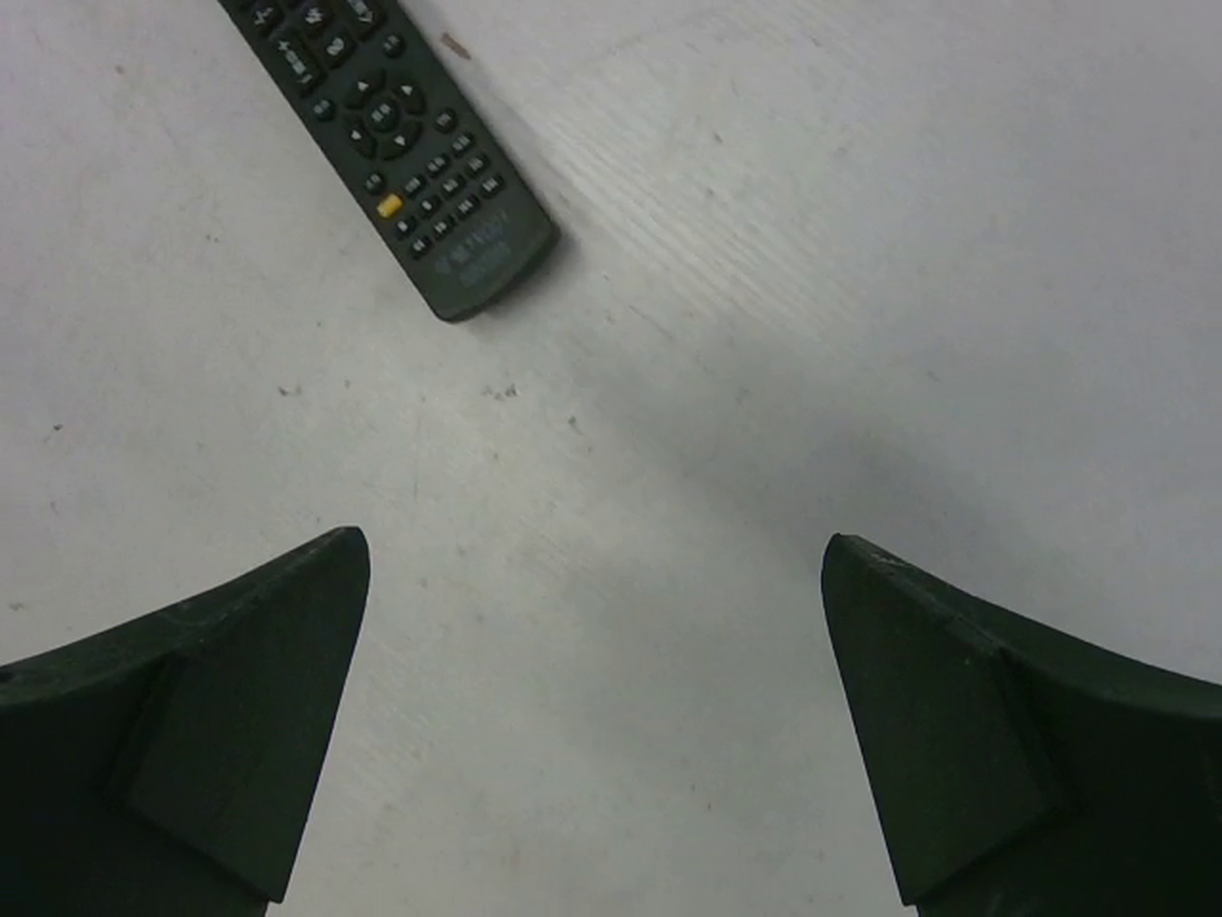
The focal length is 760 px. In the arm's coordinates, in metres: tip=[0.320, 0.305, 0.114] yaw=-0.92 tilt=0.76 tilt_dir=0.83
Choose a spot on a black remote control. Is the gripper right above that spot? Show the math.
Black remote control: at (430, 176)
Going straight down, the gripper lands at: (648, 473)
Gap right in the image ≈ -0.065 m
Gap up in the image ≈ 0.092 m
Image right, in the arm's axes = (cos(yaw), sin(yaw)) = (cos(-0.92), sin(-0.92)) = (0.606, -0.796)
Image up, in the arm's axes = (-sin(yaw), cos(yaw)) = (0.796, 0.606)
Move = gap right × image right + gap up × image up = -0.065 × (0.606, -0.796) + 0.092 × (0.796, 0.606) = (0.034, 0.107) m
New position = tip + move = (0.320, 0.305) + (0.034, 0.107) = (0.354, 0.412) m
Length of the move = √(0.034² + 0.107²) = 0.112 m
Lined up (within 0.02 m)? 0.112 ≥ 0.02, so no
